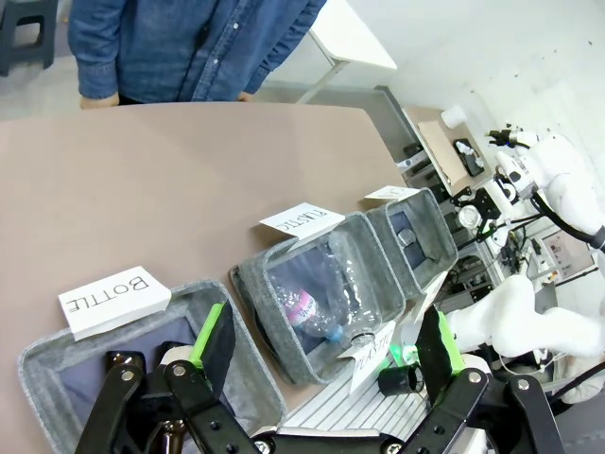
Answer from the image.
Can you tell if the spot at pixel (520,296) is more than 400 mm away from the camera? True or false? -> True
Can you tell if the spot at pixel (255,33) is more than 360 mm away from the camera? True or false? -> True
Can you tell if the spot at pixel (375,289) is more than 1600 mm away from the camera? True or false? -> False
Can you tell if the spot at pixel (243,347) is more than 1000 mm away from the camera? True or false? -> False
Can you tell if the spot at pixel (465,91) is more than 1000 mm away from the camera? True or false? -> True
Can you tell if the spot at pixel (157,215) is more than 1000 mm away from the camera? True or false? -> False
